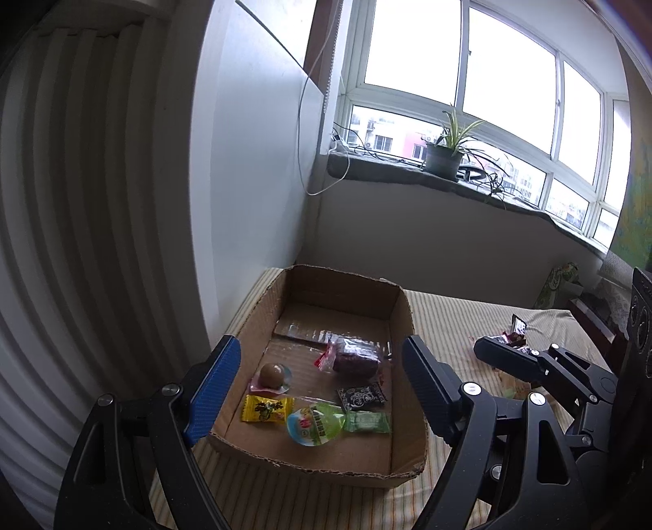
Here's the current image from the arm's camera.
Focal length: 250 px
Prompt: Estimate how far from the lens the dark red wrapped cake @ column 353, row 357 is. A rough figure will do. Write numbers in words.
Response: Ten inches

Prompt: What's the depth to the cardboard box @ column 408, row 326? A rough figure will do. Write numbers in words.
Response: Eleven inches

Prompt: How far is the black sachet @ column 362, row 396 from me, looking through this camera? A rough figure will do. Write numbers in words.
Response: Nine inches

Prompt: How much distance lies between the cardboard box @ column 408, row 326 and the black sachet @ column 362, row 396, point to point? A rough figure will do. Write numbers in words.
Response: Four inches

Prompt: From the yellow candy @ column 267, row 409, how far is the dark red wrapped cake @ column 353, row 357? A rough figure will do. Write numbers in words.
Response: Four inches

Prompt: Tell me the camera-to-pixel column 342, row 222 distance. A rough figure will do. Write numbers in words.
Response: Thirty-three inches

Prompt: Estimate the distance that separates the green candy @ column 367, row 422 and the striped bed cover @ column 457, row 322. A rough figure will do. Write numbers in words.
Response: Ten inches

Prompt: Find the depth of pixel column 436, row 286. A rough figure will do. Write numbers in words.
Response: Thirty-five inches

